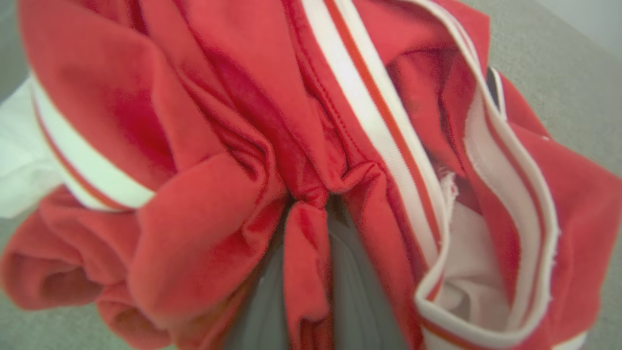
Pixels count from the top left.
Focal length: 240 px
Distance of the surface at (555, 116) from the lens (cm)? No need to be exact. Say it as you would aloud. twelve centimetres
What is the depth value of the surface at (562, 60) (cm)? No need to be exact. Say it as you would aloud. thirteen centimetres
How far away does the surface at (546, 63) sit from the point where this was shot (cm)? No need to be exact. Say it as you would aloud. thirteen centimetres
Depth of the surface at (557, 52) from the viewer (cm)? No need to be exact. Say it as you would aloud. thirteen centimetres
